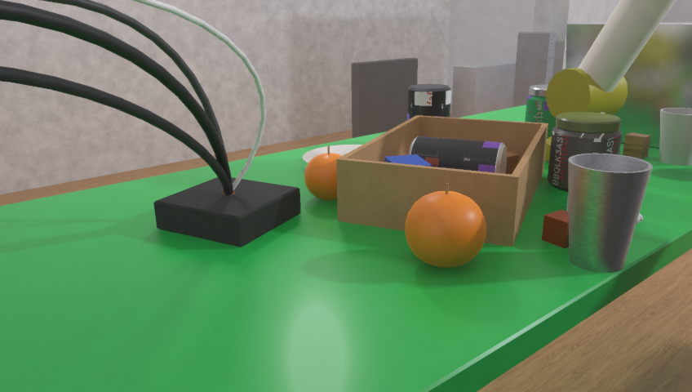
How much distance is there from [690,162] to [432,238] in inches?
23.08

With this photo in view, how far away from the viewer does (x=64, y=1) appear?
47.3cm

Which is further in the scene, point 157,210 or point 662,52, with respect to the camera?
point 662,52

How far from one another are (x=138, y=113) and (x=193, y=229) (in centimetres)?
17.7

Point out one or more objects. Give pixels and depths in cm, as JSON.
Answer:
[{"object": "cup", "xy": [676, 136], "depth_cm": 84.8}]

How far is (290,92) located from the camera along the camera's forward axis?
12.485 ft

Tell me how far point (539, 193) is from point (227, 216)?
41.4cm

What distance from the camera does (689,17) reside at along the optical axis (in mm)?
3334

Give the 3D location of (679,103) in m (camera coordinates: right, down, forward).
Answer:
(0.548, -0.152, 0.913)

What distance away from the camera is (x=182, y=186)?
796mm

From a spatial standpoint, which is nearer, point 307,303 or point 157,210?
point 307,303

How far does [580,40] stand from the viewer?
978 millimetres

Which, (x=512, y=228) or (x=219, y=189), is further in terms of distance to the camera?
(x=219, y=189)

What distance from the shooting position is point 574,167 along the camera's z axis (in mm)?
503

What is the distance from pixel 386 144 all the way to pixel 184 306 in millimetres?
380

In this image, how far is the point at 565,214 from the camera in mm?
583

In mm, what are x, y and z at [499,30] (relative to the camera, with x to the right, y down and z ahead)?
(1198, -1287, 4331)

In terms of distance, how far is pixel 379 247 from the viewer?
580 millimetres
